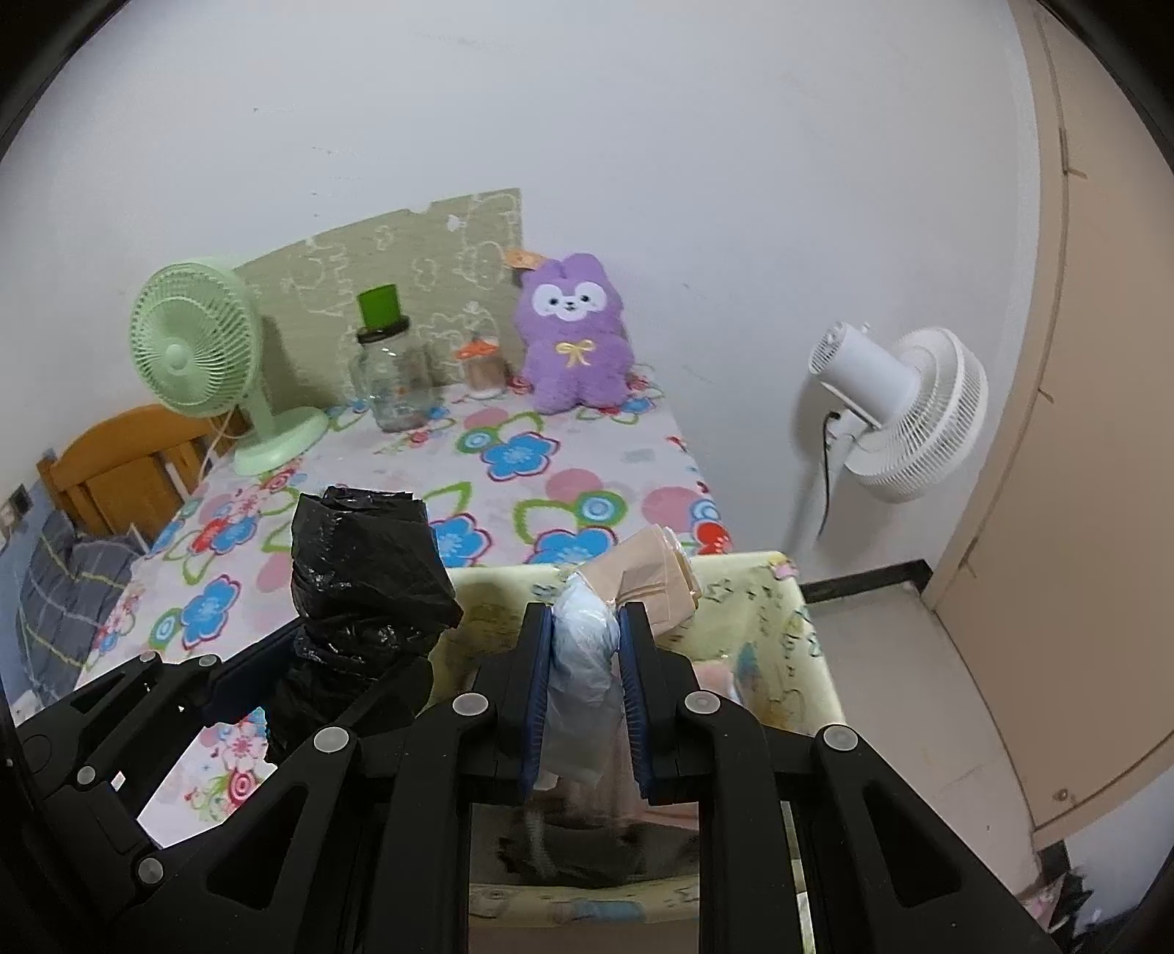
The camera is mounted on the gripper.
How far does the purple plush bunny lie from the point of view of this shot?
Answer: 0.511 m
Estimate the purple plush bunny's real width, not how big it looks in the image.
Answer: 0.134 m
Please estimate how far the white floor fan seen at x=903, y=412 lies from the yellow printed fabric bin seen at x=800, y=639.
Answer: 0.525 m
Find which of the white floor fan and the yellow printed fabric bin lies farther from the camera.
Answer: The white floor fan
